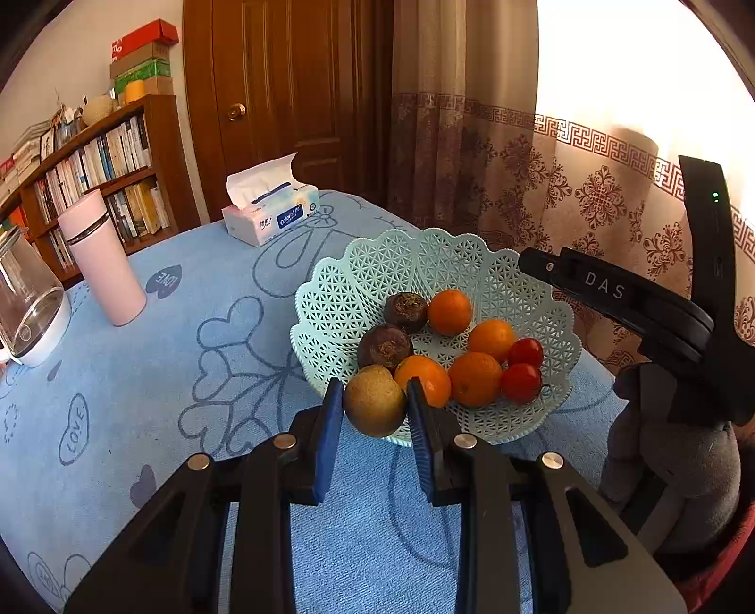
Is the blue cloth at (188, 358) most distant from the right or left edge of the photo?
1. right
2. left
1. right
If the blue cloth at (188, 358) must end up exactly halfway across the photo, which way does it travel, left or right?
1. right
2. left
1. right
